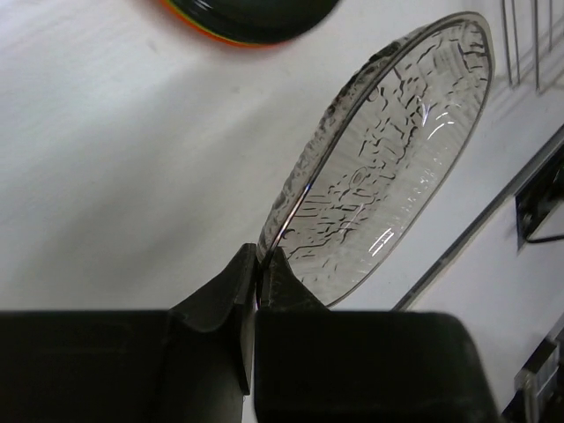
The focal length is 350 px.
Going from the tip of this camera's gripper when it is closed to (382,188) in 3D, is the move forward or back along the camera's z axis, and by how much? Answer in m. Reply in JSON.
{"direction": "forward", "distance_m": 0.029}

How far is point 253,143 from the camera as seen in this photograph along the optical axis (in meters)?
0.24

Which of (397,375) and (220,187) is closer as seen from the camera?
(397,375)

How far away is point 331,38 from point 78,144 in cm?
18.1

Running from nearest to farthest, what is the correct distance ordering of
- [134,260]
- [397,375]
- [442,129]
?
[397,375] → [442,129] → [134,260]

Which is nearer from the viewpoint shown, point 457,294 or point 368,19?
point 368,19

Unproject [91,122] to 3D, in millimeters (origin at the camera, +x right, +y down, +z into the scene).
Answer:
(-99, -49, 184)

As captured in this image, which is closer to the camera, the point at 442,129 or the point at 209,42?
the point at 442,129

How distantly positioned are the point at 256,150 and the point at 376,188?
0.322 feet

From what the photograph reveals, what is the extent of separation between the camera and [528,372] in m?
0.74

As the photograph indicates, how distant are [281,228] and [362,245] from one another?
0.315 feet

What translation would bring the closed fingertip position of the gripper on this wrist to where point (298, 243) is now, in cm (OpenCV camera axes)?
(1.6, -0.4, 0.9)

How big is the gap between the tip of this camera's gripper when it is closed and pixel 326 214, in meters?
0.04

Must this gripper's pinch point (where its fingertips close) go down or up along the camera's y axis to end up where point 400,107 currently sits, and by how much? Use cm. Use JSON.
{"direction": "up", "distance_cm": 6.2}

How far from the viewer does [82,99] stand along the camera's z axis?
0.18 m

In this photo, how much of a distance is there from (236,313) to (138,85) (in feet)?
0.53

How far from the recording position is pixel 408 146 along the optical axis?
0.553 feet

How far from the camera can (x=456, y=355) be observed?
0.03m

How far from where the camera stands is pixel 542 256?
0.59 m

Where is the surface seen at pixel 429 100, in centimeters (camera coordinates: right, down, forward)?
(6.7, -5.0, 15.0)

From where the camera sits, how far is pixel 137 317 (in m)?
0.03

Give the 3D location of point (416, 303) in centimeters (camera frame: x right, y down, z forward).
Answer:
(17.1, 10.7, 41.7)

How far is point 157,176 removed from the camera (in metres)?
0.21

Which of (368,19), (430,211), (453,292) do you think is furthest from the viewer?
(453,292)

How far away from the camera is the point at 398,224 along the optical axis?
206 mm

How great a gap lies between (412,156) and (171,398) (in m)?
0.17

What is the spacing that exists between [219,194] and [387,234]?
113 mm
